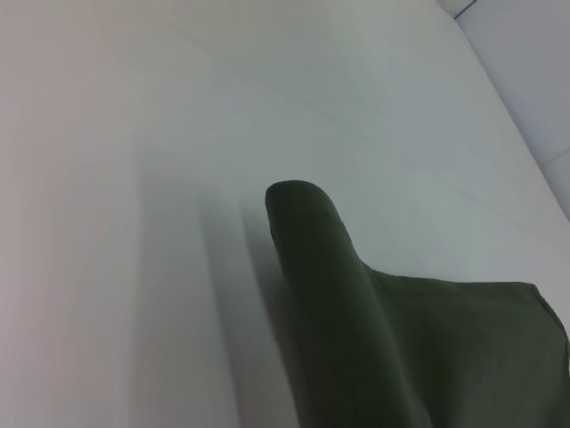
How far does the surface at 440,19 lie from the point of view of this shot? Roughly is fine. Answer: 102 cm
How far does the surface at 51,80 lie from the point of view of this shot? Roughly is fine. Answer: 25 cm
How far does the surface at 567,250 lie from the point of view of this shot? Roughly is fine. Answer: 77 cm
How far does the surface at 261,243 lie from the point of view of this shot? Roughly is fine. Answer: 29 cm
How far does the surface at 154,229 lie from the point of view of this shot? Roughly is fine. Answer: 24 cm
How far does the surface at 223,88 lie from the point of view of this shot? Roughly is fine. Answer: 35 cm
